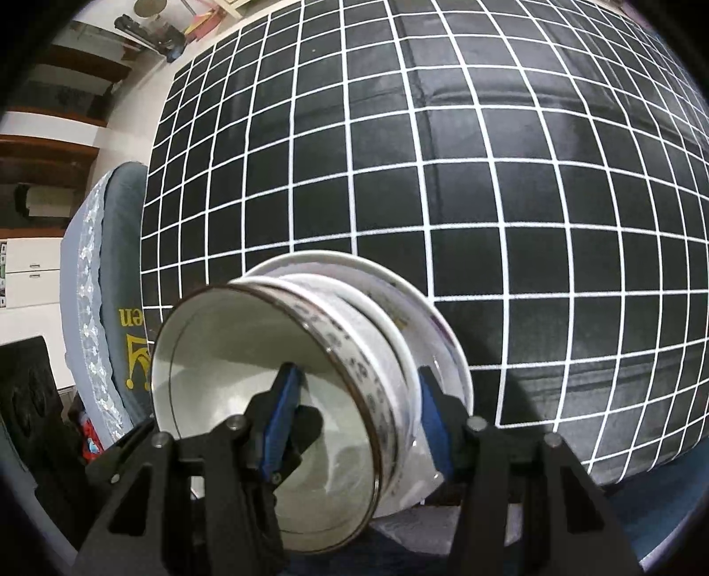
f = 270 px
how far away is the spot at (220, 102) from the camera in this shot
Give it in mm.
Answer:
about 274 mm
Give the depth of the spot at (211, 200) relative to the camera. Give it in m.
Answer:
about 0.280 m
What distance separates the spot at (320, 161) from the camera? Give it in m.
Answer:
about 0.231 m
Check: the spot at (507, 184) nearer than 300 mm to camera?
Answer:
yep
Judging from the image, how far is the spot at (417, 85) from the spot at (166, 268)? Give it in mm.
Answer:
about 390 mm
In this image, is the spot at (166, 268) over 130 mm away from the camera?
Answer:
yep
